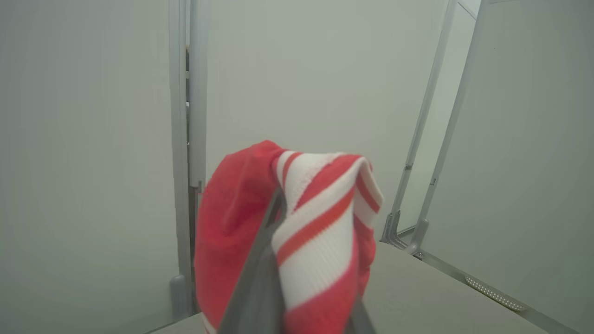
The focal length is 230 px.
The 3D distance between the spot at pixel (384, 263) and the spot at pixel (426, 208) comes to 66.5 cm.
The estimated distance from the spot at pixel (268, 61) to the spot at pixel (492, 249) is 105.1 cm.
The distance from the camera to the spot at pixel (516, 64) is 74.2 cm.
